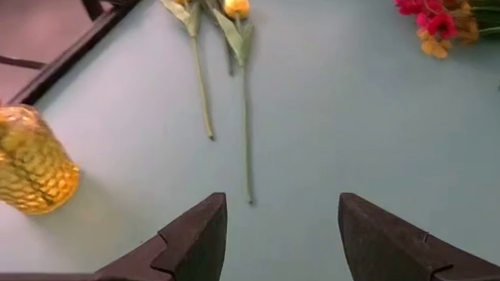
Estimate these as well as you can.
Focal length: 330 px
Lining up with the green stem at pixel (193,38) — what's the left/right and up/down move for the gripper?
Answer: left: 3.8 in, then up: 2.0 in
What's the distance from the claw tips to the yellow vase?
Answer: 9.4 in
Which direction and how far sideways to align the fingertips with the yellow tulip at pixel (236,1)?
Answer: left: 1.6 in
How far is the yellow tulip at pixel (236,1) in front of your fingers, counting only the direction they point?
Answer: 15.2 in
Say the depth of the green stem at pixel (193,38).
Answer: 17.0 in
